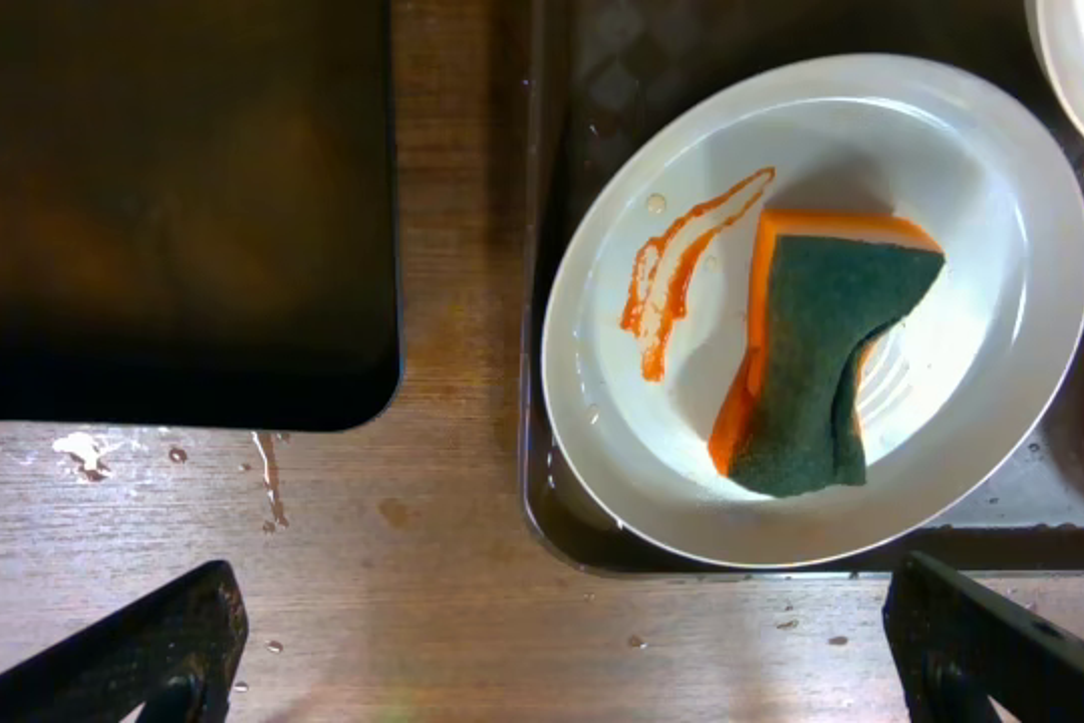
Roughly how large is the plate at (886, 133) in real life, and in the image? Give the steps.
Real span ≈ 19.0 cm
Opposite edges: (579, 476), (1054, 143)
Span in the image = sqrt((1054 - 579)^2 + (476 - 143)^2) = 580 px
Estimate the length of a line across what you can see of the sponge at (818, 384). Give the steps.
Real span ≈ 10.0 cm
Opposite edges: (794, 494), (857, 216)
Span in the image = sqrt((857 - 794)^2 + (494 - 216)^2) = 285 px
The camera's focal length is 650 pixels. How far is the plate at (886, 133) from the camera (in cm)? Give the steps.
Distance from the camera = focal length * real span / span in the image = 650 * 19.0 / 580 = 21.3 cm
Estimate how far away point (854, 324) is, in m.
0.208
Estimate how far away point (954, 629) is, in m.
0.079
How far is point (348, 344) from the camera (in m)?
0.233
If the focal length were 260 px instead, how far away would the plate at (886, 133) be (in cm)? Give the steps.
Distance from the camera = focal length * real span / span in the image = 260 * 19.0 / 580 = 8.5 cm
